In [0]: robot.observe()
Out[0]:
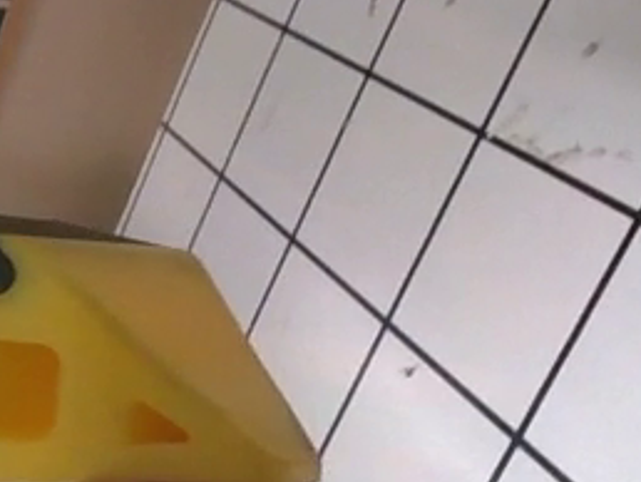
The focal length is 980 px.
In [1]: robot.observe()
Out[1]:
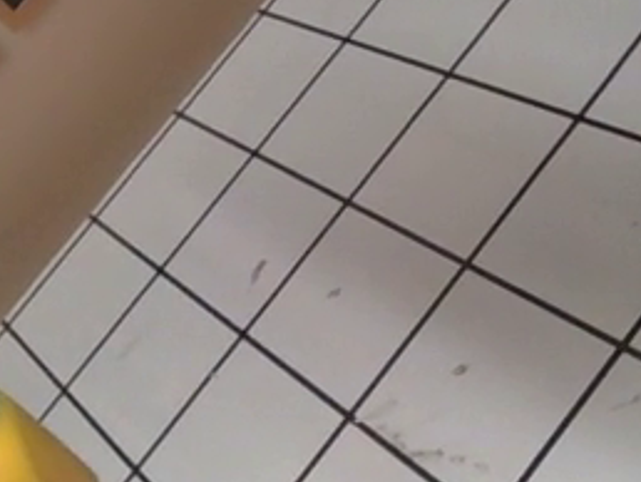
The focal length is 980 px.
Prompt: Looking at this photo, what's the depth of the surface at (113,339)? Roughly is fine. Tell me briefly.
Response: About 634 millimetres from the camera.

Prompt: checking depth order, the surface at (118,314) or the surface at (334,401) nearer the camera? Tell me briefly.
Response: The surface at (334,401) is closest.

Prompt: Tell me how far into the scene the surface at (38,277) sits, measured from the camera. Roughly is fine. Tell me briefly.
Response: 717 millimetres.

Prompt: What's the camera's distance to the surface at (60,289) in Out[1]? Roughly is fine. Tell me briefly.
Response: It's roughly 694 millimetres from the lens.

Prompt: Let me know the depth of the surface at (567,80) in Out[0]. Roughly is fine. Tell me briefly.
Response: I'd estimate 422 millimetres.

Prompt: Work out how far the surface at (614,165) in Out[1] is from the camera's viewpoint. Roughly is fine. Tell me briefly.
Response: The surface at (614,165) in Out[1] sits about 502 millimetres away.

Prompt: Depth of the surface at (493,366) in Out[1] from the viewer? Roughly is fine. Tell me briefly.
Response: The depth is 476 millimetres.

